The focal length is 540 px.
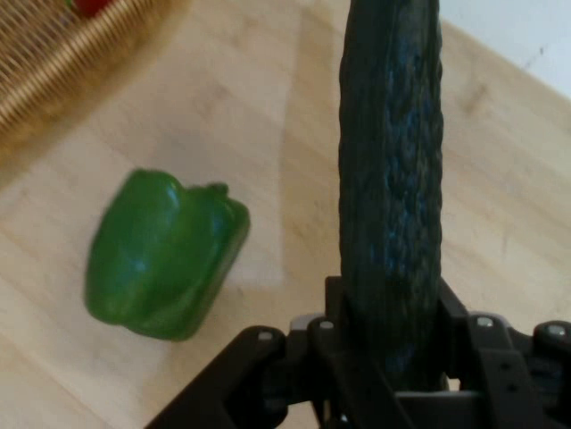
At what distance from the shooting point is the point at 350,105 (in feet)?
0.487

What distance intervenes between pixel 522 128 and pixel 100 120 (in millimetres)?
248

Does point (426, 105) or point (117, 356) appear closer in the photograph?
point (426, 105)

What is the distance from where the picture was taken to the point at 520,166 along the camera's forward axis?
314 millimetres

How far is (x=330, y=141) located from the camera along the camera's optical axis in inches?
12.55

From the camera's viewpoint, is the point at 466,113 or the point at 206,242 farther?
the point at 466,113

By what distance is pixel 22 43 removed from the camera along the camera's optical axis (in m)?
0.329

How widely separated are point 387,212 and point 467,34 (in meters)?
0.234

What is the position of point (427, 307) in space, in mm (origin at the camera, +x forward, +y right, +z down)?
(148, 39, 26)

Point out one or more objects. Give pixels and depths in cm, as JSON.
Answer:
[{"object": "cucumber", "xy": [392, 179], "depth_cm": 14.3}, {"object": "pepper", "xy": [160, 255], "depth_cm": 25.2}]

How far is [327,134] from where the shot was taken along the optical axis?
1.050ft

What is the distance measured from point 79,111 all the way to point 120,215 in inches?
4.05

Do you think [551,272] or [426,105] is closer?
[426,105]

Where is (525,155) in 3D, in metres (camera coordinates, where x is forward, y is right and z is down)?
(0.315, 0.138, -0.033)

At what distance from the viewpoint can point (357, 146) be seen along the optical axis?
14.7 centimetres

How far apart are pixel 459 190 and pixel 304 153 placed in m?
0.092

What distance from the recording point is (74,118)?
320 mm

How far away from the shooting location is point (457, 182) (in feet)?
1.023
